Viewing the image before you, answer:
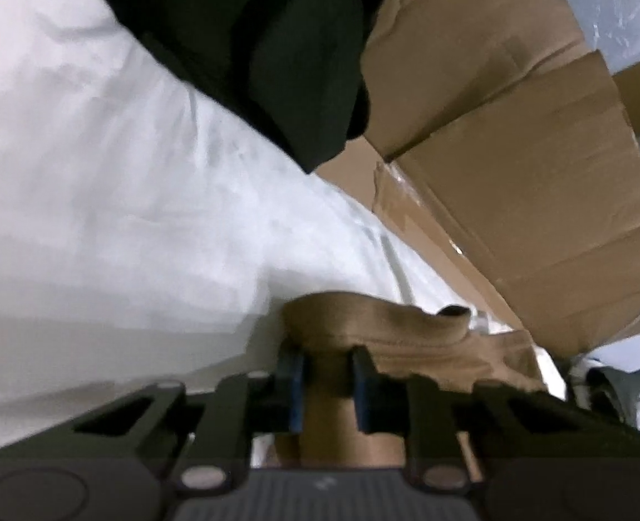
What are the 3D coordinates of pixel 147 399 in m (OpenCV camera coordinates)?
(-0.042, 0.034, 0.090)

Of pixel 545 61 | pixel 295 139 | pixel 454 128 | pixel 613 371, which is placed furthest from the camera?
pixel 613 371

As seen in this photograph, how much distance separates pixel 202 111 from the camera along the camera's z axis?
175 mm

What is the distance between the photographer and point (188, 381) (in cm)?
12.9

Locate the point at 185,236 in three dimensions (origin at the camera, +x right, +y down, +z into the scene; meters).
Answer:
(-0.050, -0.009, 0.147)

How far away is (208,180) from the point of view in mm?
165

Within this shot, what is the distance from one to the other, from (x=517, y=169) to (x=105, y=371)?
0.346 metres

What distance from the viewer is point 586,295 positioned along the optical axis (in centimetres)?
42.6

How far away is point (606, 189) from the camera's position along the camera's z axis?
1.036 feet

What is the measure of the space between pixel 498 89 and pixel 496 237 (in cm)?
16.2

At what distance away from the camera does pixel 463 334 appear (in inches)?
7.82

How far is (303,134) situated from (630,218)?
0.344 meters

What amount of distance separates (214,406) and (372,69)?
29.1cm

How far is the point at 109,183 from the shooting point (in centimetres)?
12.9

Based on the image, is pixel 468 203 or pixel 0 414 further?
pixel 468 203

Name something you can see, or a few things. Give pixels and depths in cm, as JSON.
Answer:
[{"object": "sheet", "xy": [50, 144], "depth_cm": 11.4}]

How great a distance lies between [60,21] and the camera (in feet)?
0.386

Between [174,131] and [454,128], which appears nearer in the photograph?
[174,131]
